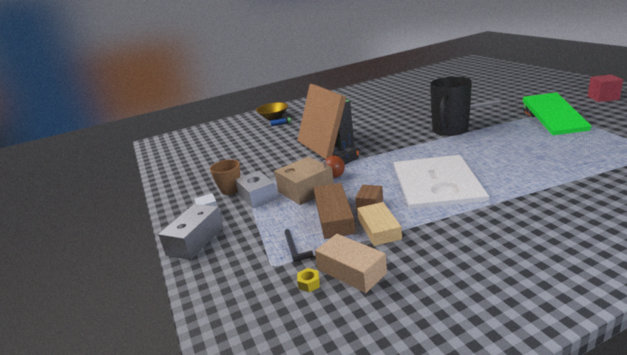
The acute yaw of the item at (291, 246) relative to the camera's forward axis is 9°.
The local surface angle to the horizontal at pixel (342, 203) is 0°.
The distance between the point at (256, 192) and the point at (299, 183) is 75 mm.
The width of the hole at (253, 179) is 23 mm.
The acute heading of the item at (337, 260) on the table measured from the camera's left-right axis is 43°.
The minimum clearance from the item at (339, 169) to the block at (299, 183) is 8 mm.
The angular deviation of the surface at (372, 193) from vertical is 90°.
